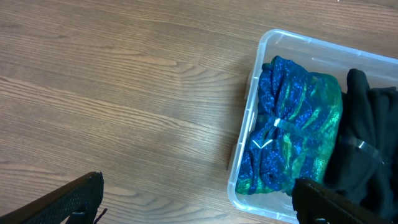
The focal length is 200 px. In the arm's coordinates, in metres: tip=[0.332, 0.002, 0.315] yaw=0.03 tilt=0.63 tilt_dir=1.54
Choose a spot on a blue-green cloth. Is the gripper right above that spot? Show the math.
Blue-green cloth: pixel (292, 134)
Going straight down, the gripper lands at: (192, 155)
Error right in the picture ≈ 0.148 m
Error up in the picture ≈ 0.038 m
Picture right, in the arm's axes = (cos(yaw), sin(yaw)) = (cos(0.03), sin(0.03)) = (1.000, 0.030)
Picture up, in the arm's axes = (-sin(yaw), cos(yaw)) = (-0.030, 1.000)
Move = error right × picture right + error up × picture up = 0.148 × (1.000, 0.030) + 0.038 × (-0.030, 1.000) = (0.147, 0.042) m
New position = tip + move = (0.332, 0.002) + (0.147, 0.042) = (0.479, 0.044) m
Distance to move = √(0.147² + 0.042²) = 0.153 m
Lined up (within 0.02 m)? 0.153 ≥ 0.02, so no
